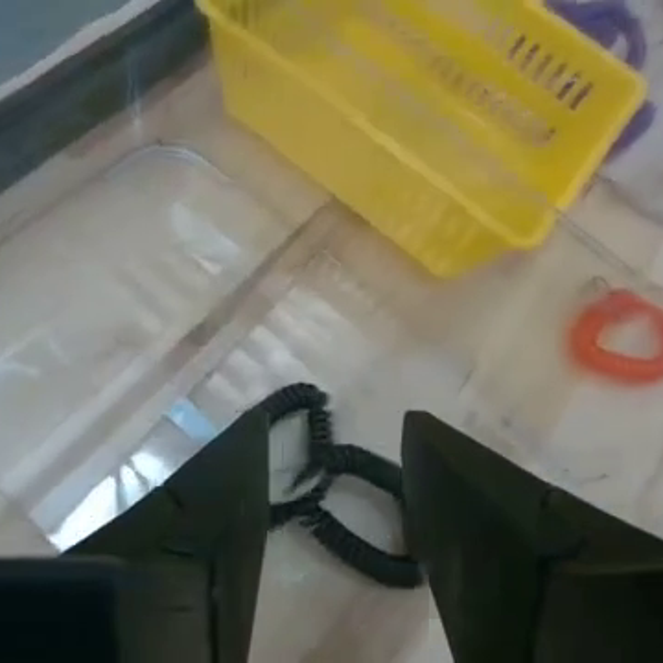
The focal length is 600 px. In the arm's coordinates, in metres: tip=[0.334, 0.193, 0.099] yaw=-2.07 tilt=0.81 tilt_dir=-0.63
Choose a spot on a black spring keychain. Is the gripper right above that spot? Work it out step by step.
Black spring keychain: at (326, 483)
Where the gripper would land: (273, 528)
Gap right in the picture ≈ 0.017 m
Gap up in the picture ≈ 0.014 m
Picture right, in the arm's axes = (cos(yaw), sin(yaw)) = (cos(-2.07), sin(-2.07)) = (-0.479, -0.878)
Picture up, in the arm's axes = (-sin(yaw), cos(yaw)) = (0.878, -0.479)
Move = gap right * picture right + gap up * picture up = 0.017 * (-0.479, -0.878) + 0.014 * (0.878, -0.479) = (0.004, -0.022) m
Goal = tip + move = (0.334, 0.193) + (0.004, -0.022) = (0.338, 0.171) m
Length of the move = sqrt(0.004^2 + (-0.022)^2) = 0.022 m
Lined up (within 0.02 m)? 0.022 >= 0.02, so no
